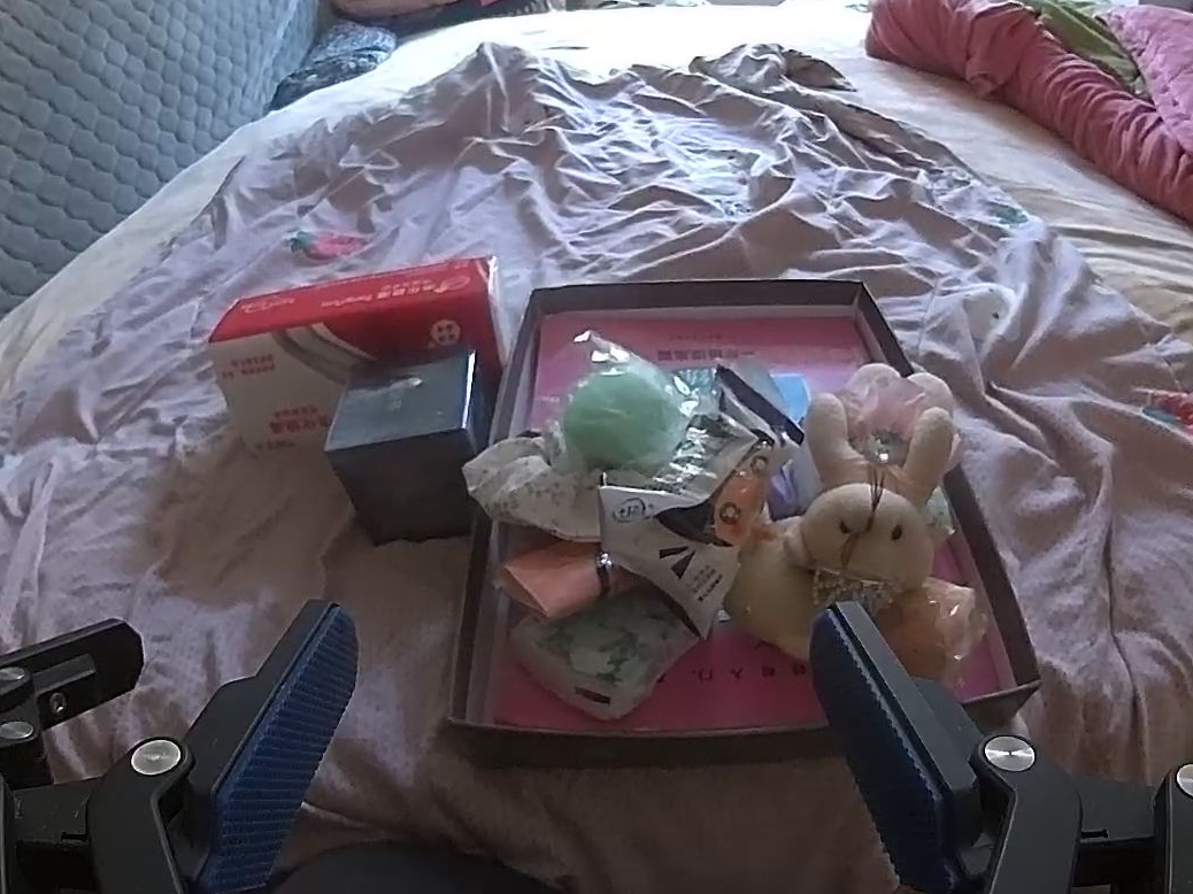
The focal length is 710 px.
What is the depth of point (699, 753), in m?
0.240
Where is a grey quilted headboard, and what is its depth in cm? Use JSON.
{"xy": [108, 30], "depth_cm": 80.9}
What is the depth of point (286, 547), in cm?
35.0
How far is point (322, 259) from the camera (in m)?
0.634
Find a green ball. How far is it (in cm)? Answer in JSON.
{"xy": [625, 418], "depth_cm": 28.6}
